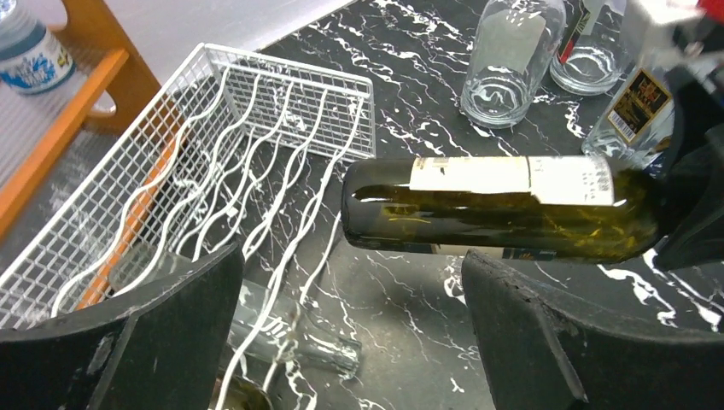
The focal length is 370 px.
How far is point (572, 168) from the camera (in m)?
0.237
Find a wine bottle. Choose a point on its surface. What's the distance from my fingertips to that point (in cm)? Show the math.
Where the fingertips would meet: pixel (349, 252), depth: about 14.9 cm
Wine bottle: pixel (541, 208), depth: about 23.4 cm
Forward = object depth - fingertip depth = 23.4 - 14.9 = 8.5 cm
Right of the fingertips: about 12.1 cm
Down from the fingertips: about -1.8 cm
Straight-line distance = sqrt(forward^2 + right^2 + down^2) = sqrt(8.5^2 + 12.1^2 + (-1.8)^2) = 14.9 cm
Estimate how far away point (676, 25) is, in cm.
15.6
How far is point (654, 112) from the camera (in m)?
0.364
